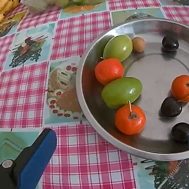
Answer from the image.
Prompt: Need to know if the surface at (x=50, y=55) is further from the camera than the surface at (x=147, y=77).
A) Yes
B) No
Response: A

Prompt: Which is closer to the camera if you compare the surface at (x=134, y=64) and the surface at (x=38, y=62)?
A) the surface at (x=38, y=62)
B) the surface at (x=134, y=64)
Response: B

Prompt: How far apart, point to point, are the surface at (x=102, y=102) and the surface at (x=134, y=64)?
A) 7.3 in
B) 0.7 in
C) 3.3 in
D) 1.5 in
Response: C

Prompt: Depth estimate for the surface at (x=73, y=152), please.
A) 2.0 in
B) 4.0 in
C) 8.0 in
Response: C

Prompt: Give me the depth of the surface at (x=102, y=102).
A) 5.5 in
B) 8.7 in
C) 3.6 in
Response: B

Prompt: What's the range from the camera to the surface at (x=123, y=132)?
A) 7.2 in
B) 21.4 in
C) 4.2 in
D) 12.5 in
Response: A

